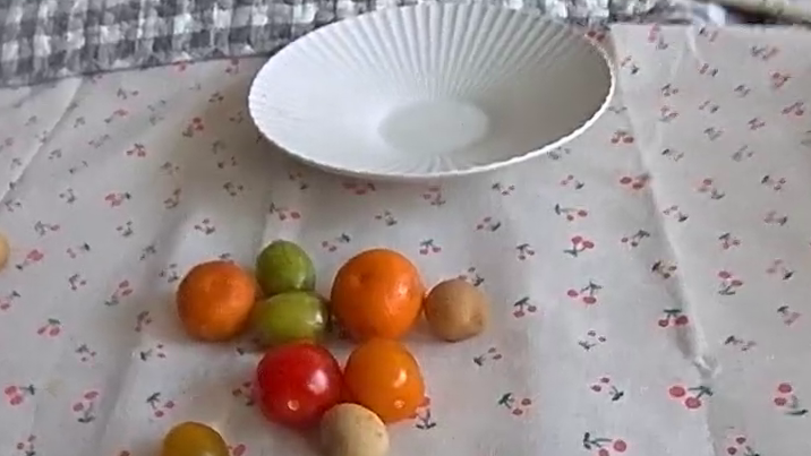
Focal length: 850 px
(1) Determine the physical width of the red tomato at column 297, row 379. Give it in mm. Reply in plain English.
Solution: The red tomato at column 297, row 379 has a width of 36mm.
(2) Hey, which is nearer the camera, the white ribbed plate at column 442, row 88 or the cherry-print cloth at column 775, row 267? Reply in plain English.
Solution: From the camera's viewpoint, the closer of the white ribbed plate at column 442, row 88 and the cherry-print cloth at column 775, row 267 is the cherry-print cloth.
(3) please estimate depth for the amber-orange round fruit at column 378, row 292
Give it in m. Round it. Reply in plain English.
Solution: The amber-orange round fruit at column 378, row 292 is at a depth of 0.37m.
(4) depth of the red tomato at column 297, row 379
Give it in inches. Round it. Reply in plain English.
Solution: In camera coordinates, the red tomato at column 297, row 379 has a depth of 13in.
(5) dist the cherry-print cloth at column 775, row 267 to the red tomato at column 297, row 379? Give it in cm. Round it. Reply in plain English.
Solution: The estimated distance from the red tomato at column 297, row 379 to the cherry-print cloth at column 775, row 267 is 24cm.
